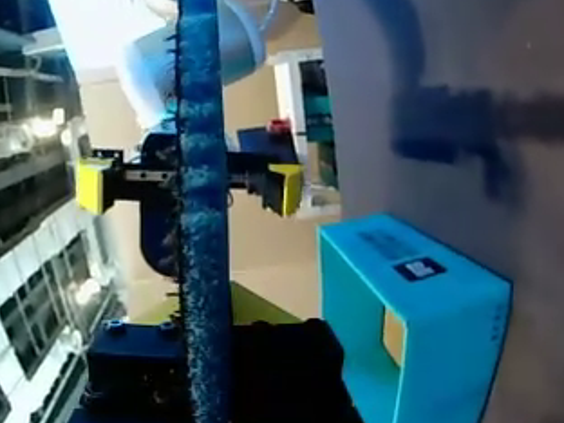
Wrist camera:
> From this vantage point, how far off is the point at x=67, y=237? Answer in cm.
640.5cm.
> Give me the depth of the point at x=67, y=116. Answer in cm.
666.6cm.
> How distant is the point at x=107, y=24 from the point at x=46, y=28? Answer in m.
5.978m.
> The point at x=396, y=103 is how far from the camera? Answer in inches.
23.1in.
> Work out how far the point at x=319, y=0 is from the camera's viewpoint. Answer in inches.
33.1in.
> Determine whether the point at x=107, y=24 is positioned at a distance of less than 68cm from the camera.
No.
